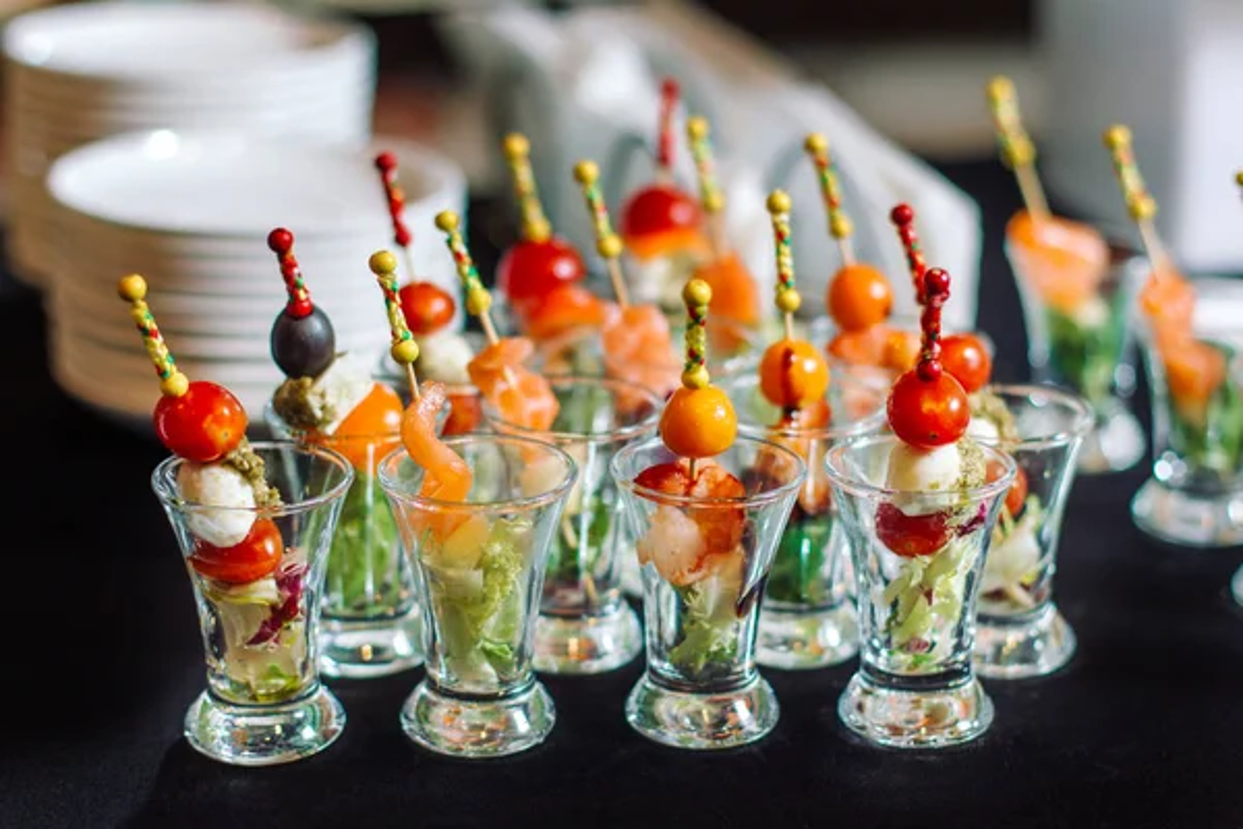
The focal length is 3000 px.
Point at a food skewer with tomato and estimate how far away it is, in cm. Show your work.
Position in the image: (230, 531)
Edges: (135, 274), (284, 697)
Size in the image = sqrt((284 - 135)^2 + (697 - 274)^2) = 448 px
Real size ≈ 13.6 cm
Depth = focal length * real size / size in the image = 3000 * 13.6 / 448 = 91.1 cm
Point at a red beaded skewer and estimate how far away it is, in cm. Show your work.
Position in the image: (396, 206)
Edges: (384, 152), (413, 278)
Size in the image = sqrt((413 - 384)^2 + (278 - 152)^2) = 129 px
Real size ≈ 4.3 cm
Depth = focal length * real size / size in the image = 3000 * 4.3 / 129 = 100.0 cm
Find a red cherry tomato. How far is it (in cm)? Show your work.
Position in the image: (201, 421)
Edges: (156, 425), (247, 419)
Size in the image = sqrt((247 - 156)^2 + (425 - 419)^2) = 91 px
Real size ≈ 2.8 cm
Depth = focal length * real size / size in the image = 3000 * 2.8 / 91 = 92.3 cm
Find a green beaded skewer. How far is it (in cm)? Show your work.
Position in the image: (784, 262)
Edges: (777, 191), (790, 338)
Size in the image = sqrt((790 - 777)^2 + (338 - 191)^2) = 148 px
Real size ≈ 4.7 cm
Depth = focal length * real size / size in the image = 3000 * 4.7 / 148 = 95.3 cm
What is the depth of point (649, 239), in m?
1.168
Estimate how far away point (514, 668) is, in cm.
93.2
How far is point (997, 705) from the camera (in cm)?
95.8
